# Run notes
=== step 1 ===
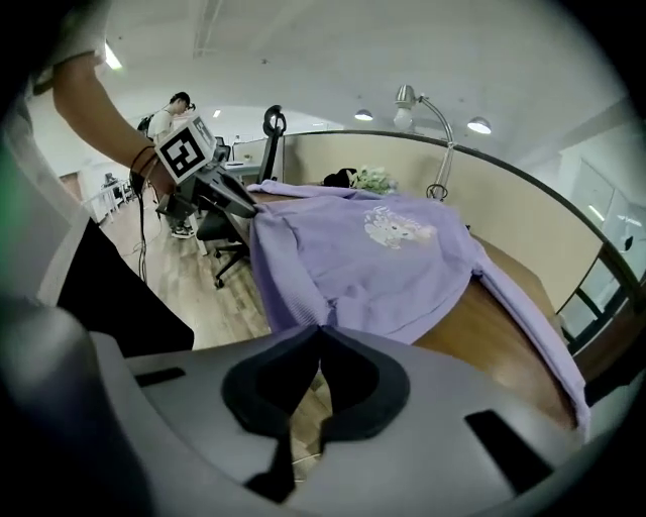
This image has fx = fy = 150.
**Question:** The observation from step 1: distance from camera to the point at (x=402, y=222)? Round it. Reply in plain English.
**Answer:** The camera's distance to the point at (x=402, y=222) comes out to 12 in.

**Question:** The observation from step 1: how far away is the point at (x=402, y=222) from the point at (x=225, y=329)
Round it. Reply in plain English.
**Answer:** A straight line from the point at (x=225, y=329) to the point at (x=402, y=222) would be 40 in long.

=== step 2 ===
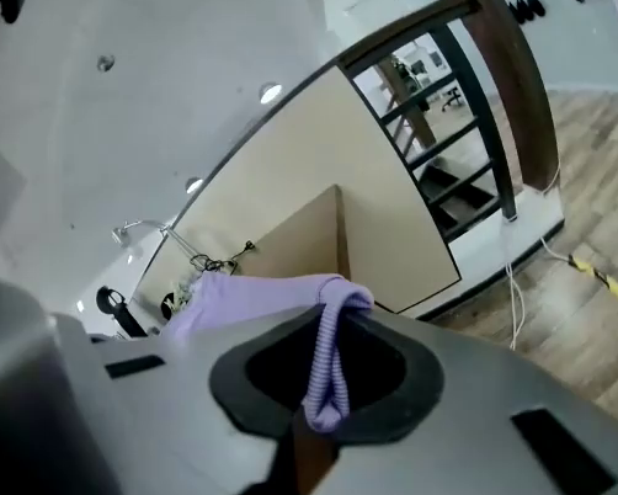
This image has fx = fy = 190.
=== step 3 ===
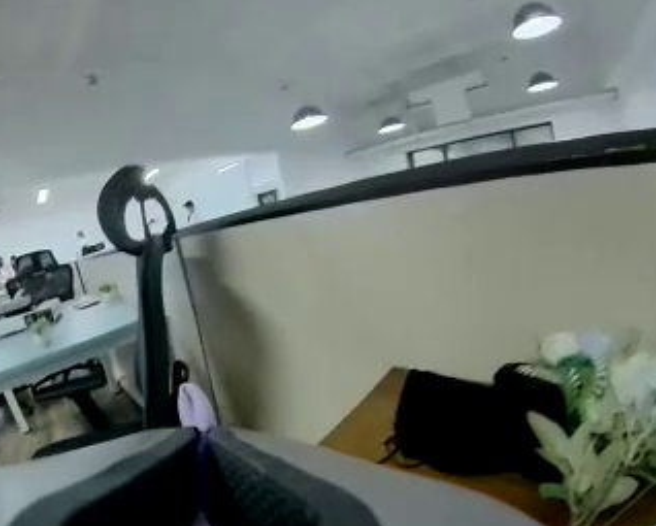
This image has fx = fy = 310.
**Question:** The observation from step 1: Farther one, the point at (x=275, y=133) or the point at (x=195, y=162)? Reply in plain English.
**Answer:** From the camera's viewpoint, the farther of the point at (x=275, y=133) and the point at (x=195, y=162) is the point at (x=275, y=133).

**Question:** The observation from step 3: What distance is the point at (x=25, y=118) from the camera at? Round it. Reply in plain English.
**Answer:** The depth at the point at (x=25, y=118) is 86 in.

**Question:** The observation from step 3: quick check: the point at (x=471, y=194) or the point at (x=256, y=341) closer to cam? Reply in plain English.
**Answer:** Comparing how far the point at (x=471, y=194) and the point at (x=256, y=341) are from the camera, the nearer is the point at (x=471, y=194).

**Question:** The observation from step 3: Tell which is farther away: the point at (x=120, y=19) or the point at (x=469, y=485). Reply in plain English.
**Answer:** For the point at (x=120, y=19) versus the point at (x=469, y=485), the deeper object is the point at (x=120, y=19).

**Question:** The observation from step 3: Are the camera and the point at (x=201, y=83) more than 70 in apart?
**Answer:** Yep.

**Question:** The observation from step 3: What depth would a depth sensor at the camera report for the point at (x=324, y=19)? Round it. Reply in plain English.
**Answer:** The point at (x=324, y=19) is at a depth of 129 in.

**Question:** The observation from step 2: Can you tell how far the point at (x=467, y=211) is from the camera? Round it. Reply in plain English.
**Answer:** The camera is separated from the point at (x=467, y=211) by 43 in.

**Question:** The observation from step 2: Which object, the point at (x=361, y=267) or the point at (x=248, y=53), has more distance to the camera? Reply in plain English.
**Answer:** Of the point at (x=361, y=267) and the point at (x=248, y=53), the more distant from the viewpoint is the point at (x=248, y=53).

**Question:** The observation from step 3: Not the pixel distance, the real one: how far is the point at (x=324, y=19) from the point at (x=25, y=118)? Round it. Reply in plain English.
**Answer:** Measured in 3D, the distance from the point at (x=324, y=19) to the point at (x=25, y=118) is 144 in.

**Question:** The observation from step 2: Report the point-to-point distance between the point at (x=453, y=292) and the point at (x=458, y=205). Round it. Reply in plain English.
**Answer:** The distance from the point at (x=453, y=292) to the point at (x=458, y=205) is 37 in.

